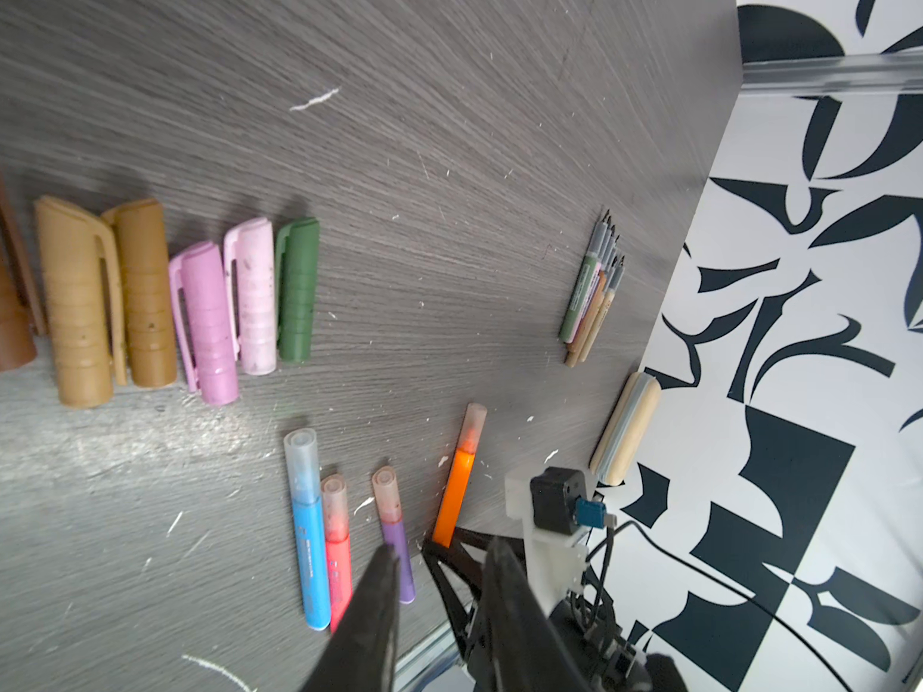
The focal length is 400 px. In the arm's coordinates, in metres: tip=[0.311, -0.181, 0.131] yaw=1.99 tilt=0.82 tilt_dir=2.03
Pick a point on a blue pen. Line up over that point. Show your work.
Blue pen: pixel (300, 443)
Going straight down, the gripper lands at: (238, 394)
Offset right in the image ~ 0.025 m
Offset up in the image ~ -0.041 m
Image right, in the arm's axes = (cos(yaw), sin(yaw)) = (cos(1.99), sin(1.99)) = (-0.407, 0.913)
Image up, in the arm's axes = (-sin(yaw), cos(yaw)) = (-0.913, -0.407)
Move = offset right * image right + offset up * image up = 0.025 * (-0.407, 0.913) + (-0.041) * (-0.913, -0.407) = (0.027, 0.040) m
Goal = tip + move = (0.311, -0.181) + (0.027, 0.040) = (0.338, -0.141) m
Length of the move = sqrt(0.027**2 + 0.040**2) = 0.048 m
Lined up to begin with (within 0.02 m)? 0.048 >= 0.02, so no
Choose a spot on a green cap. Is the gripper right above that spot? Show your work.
Green cap: pixel (296, 247)
Going straight down, the gripper lands at: (238, 394)
Offset right in the image ~ 0.034 m
Offset up in the image ~ 0.049 m
Image right, in the arm's axes = (cos(yaw), sin(yaw)) = (cos(1.99), sin(1.99)) = (-0.407, 0.913)
Image up, in the arm's axes = (-sin(yaw), cos(yaw)) = (-0.913, -0.407)
Move = offset right * image right + offset up * image up = 0.034 * (-0.407, 0.913) + 0.049 * (-0.913, -0.407) = (-0.059, 0.011) m
Goal = tip + move = (0.311, -0.181) + (-0.059, 0.011) = (0.252, -0.170) m
Length of the move = sqrt((-0.059)**2 + 0.011**2) = 0.060 m
Lined up (within 0.02 m)? 0.060 >= 0.02, so no
